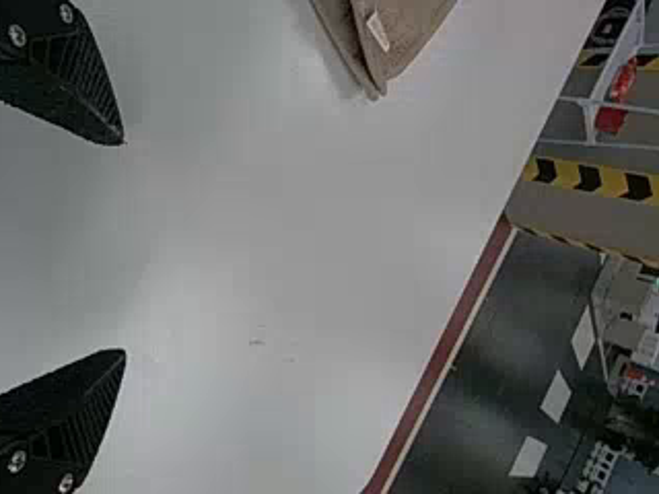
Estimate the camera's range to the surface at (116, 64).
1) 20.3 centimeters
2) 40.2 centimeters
1)

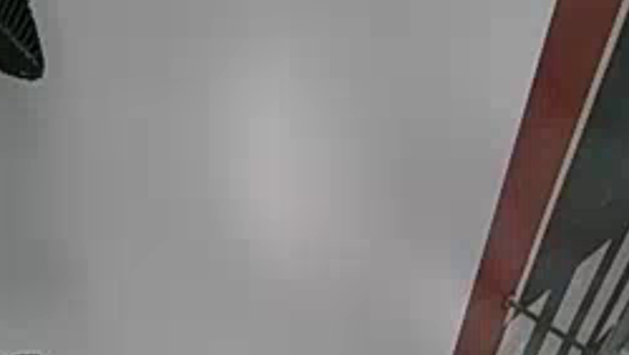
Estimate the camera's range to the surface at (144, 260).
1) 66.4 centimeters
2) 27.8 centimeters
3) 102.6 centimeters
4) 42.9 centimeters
2)

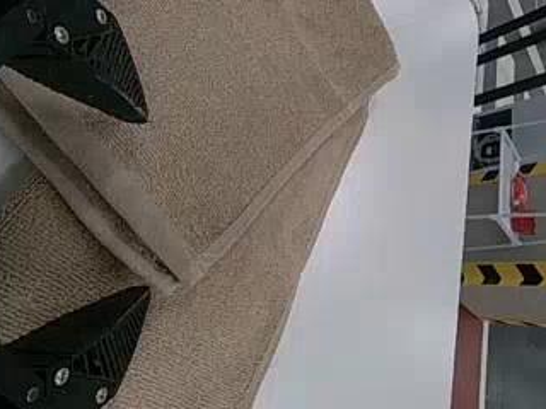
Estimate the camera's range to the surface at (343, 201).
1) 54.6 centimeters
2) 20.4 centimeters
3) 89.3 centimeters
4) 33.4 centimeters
4)

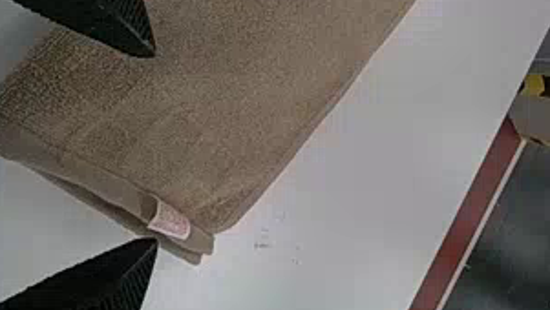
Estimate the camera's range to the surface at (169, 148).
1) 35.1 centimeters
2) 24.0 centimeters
2)

